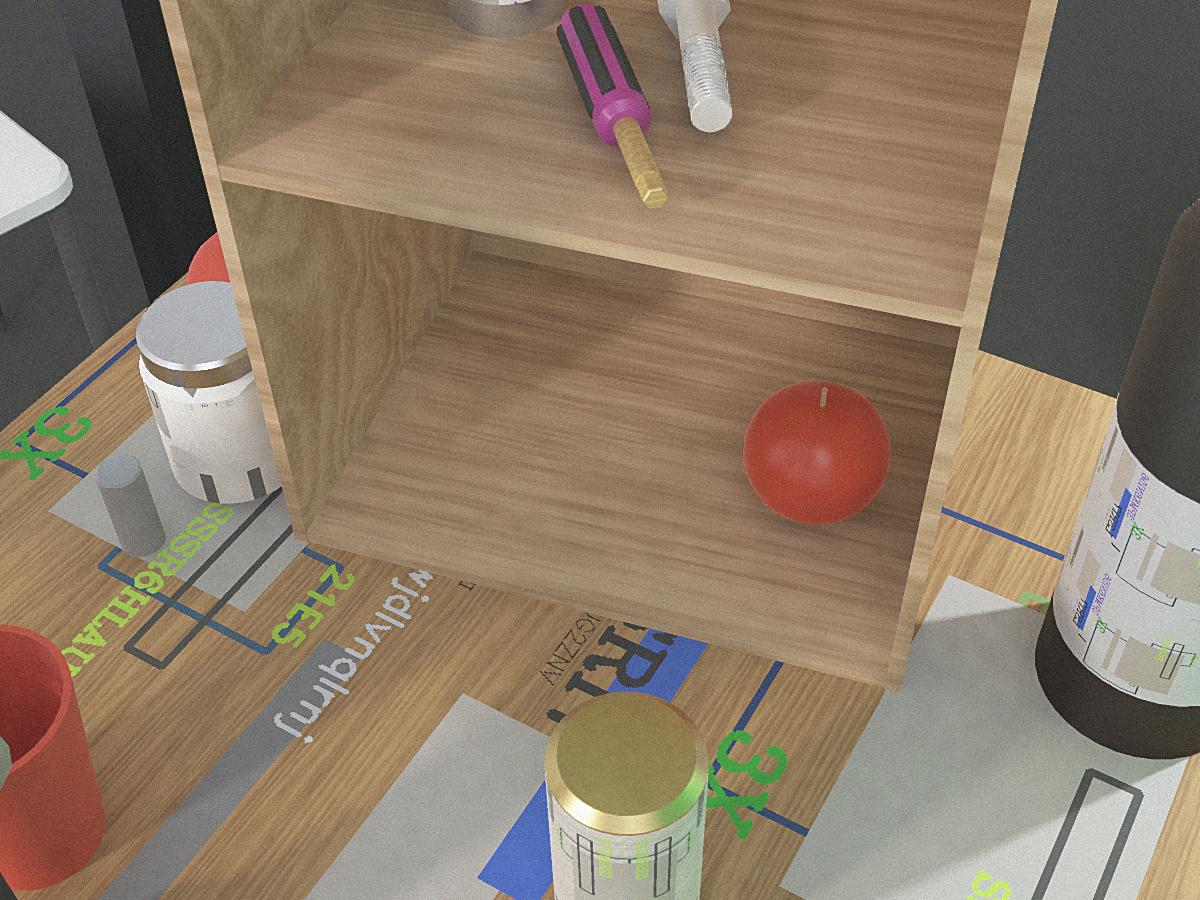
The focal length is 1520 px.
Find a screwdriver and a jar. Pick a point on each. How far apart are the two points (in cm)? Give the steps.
Screwdriver: pixel (611, 93), depth ≈ 55.6 cm
Jar: pixel (206, 394), depth ≈ 68.5 cm
Gap across the image ≈ 21.0 cm
Depth gap = 68.5 - 55.6 = 12.9 cm
Straight-line distance = √(gap across the image² + depth gap²) = √(21.0² + 12.9²) = 24.6 cm
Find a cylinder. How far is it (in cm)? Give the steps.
Position in the image: (130, 505)
Edges: (109, 513), (151, 498)
Size in pixels = √((151 - 109)² + (513 - 498)²) = 45 px
Real size ≈ 2.0 cm
Distance from the camera = focal length × real size / size in pixels = 1520 × 2.0 / 45 = 67.6 cm
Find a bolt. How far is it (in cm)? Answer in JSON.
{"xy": [701, 58], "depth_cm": 57.3}
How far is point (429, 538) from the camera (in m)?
0.72
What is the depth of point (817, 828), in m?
0.62
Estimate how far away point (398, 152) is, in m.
0.57
